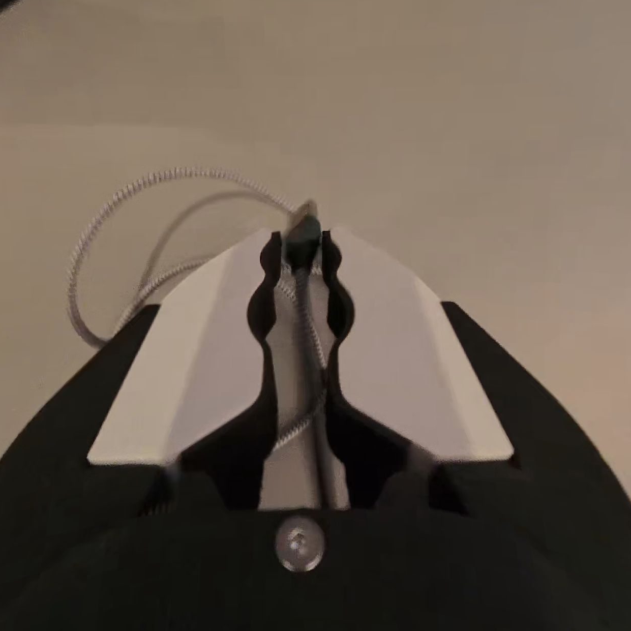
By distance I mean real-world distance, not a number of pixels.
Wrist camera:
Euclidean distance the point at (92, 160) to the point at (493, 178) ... 8.6 inches
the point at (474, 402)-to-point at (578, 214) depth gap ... 5.6 inches
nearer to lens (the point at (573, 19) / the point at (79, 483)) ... the point at (79, 483)
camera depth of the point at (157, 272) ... 8.0 inches
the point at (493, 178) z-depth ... 8.5 inches
